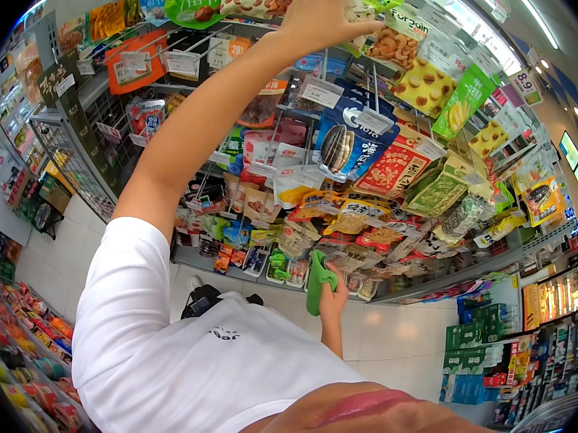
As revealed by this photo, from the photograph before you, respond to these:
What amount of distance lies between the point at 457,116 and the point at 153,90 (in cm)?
84.6

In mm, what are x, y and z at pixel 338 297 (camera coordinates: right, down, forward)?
(114, 185, 476)

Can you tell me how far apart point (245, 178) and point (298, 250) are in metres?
0.476

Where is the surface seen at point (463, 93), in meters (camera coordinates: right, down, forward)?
(0.346, -0.249, 0.287)

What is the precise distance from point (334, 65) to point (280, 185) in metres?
0.359

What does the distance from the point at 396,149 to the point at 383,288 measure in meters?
1.404

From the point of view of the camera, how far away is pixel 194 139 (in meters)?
0.225

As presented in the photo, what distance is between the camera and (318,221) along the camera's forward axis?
2.819 feet

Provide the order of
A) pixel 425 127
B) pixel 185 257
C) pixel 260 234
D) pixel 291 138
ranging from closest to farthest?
pixel 425 127 → pixel 291 138 → pixel 260 234 → pixel 185 257

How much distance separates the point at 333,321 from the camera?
1.498 feet

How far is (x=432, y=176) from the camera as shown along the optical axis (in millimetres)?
466

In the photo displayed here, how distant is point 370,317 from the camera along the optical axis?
64.32 inches

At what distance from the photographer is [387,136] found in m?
0.393

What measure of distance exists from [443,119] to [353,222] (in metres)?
0.493

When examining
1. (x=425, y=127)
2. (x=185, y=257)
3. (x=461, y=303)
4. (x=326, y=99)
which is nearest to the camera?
(x=326, y=99)

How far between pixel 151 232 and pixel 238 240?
3.207 feet

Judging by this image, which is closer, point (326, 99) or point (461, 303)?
point (326, 99)

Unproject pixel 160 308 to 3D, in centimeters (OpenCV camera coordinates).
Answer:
(-13.9, 9.8, 19.4)

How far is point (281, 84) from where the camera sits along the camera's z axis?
0.381 m

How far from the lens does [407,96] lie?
13.90 inches

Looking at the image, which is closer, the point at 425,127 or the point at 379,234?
the point at 425,127

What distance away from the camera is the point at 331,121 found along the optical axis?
0.420 m
